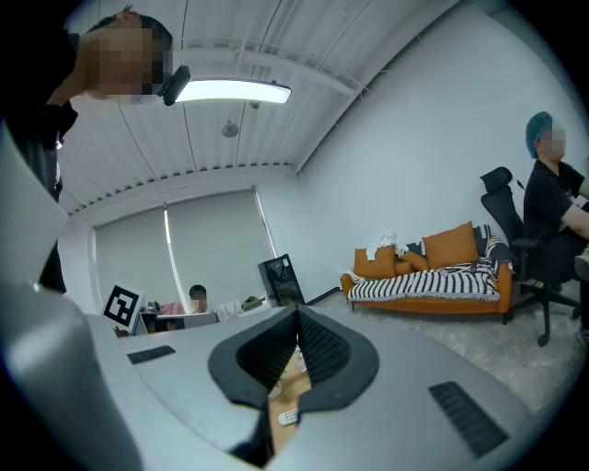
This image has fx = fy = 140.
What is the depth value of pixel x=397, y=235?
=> 1.53 m
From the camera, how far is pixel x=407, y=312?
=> 1.15 m
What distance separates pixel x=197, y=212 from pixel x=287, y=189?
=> 1.76 m
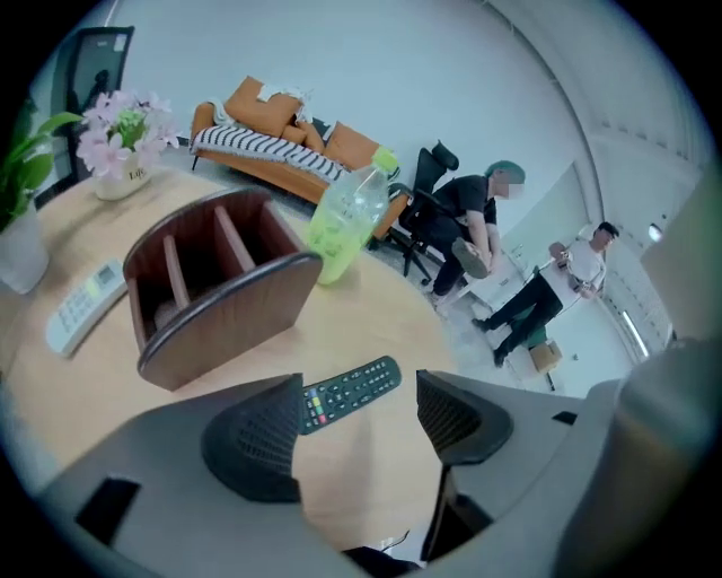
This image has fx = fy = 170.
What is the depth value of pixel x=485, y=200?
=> 0.90 m
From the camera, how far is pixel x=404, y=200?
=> 1.03 m
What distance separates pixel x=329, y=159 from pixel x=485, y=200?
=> 1.18 m
